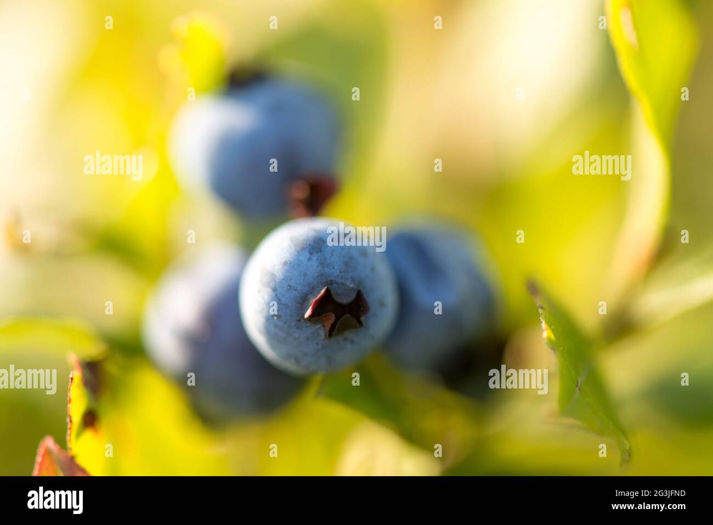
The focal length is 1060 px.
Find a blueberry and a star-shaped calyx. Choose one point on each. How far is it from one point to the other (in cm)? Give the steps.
Blueberry: pixel (211, 338), depth ≈ 7.2 cm
Star-shaped calyx: pixel (337, 311), depth ≈ 6.1 cm
Offset across the image ≈ 0.9 cm
Depth offset = 7.2 - 6.1 = 1.1 cm
Distance = √(offset across the image² + depth offset²) = √(0.9² + 1.1²) = 1.4 cm
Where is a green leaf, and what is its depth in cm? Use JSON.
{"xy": [578, 372], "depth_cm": 6.4}
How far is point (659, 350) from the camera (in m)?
0.088
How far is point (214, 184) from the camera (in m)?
0.077
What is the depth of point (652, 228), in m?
0.075
